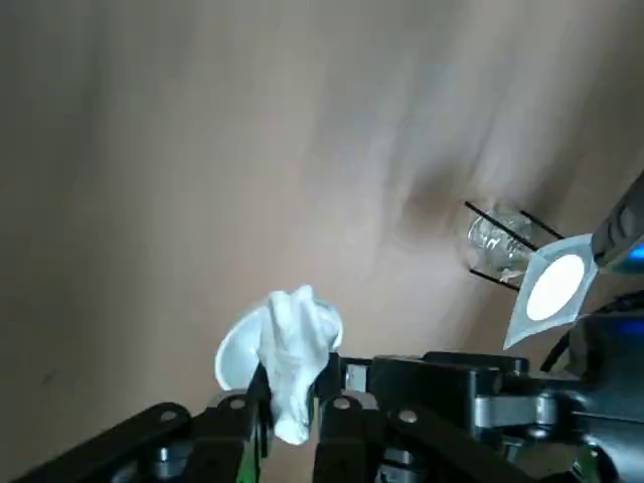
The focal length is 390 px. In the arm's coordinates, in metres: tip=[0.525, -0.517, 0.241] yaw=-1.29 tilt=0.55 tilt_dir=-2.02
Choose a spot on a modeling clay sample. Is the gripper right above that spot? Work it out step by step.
Modeling clay sample: at (293, 354)
Where the gripper would land: (206, 191)
Gap right in the picture ~ -0.007 m (measured parallel to the ground, though from here the point appears right of the landing spot)
Gap up in the picture ~ 0.023 m (measured parallel to the ground, though from here the point appears below the landing spot)
Picture right, in the arm's axes = (cos(yaw), sin(yaw)) = (cos(-1.29), sin(-1.29)) = (0.277, -0.961)
Picture up, in the arm's axes = (-sin(yaw), cos(yaw)) = (0.961, 0.277)
Move = gap right * picture right + gap up * picture up = -0.007 * (0.277, -0.961) + 0.023 * (0.961, 0.277) = (0.020, 0.013) m
Goal = tip + move = (0.525, -0.517) + (0.020, 0.013) = (0.545, -0.504) m
Length of the move = sqrt(0.020**2 + 0.013**2) = 0.024 m
Lined up (within 0.02 m)? 0.024 >= 0.02, so no
